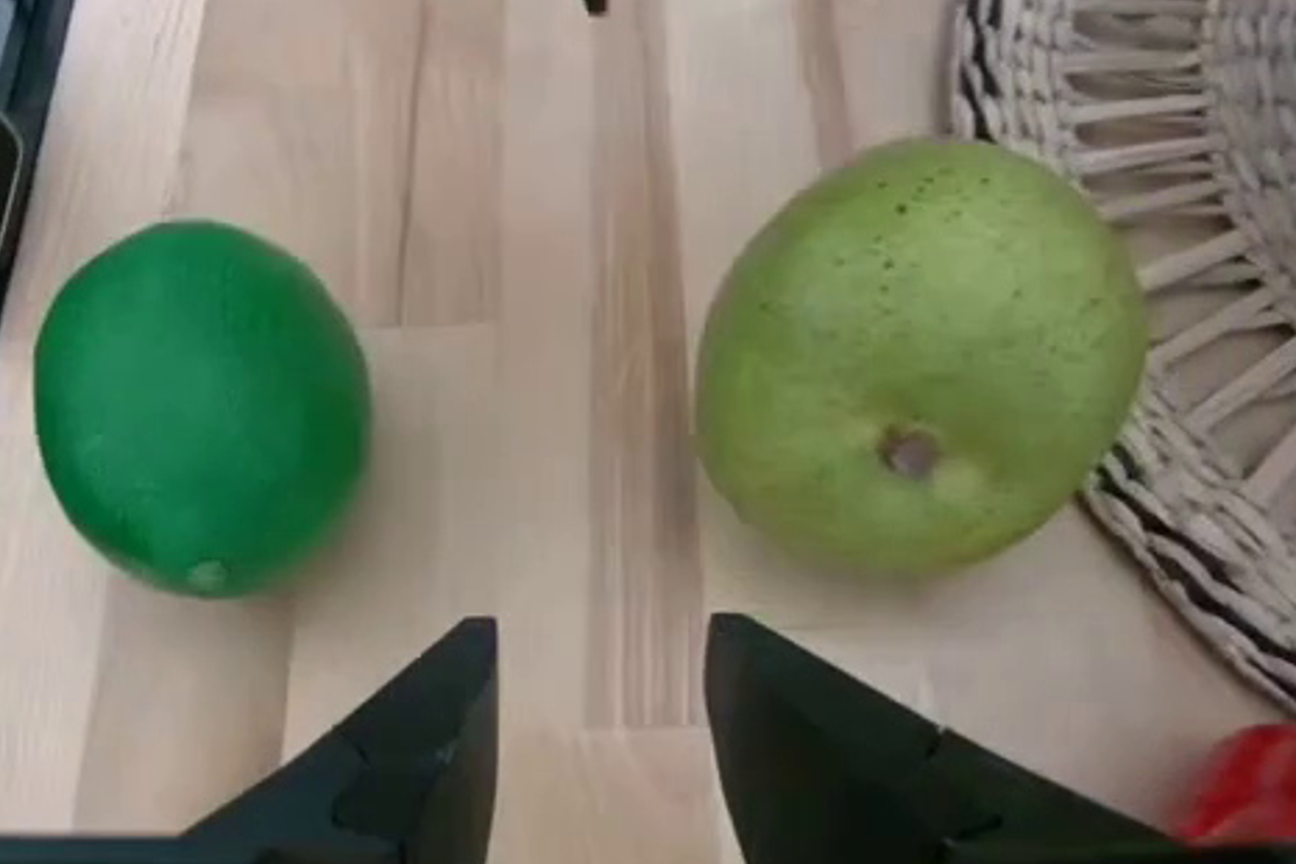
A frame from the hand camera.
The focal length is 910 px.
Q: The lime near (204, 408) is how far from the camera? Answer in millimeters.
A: 162
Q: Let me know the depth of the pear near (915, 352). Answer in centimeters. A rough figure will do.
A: 14
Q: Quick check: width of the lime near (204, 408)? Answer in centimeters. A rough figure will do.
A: 6
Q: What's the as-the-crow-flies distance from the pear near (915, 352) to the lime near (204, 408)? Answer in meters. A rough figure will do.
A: 0.12
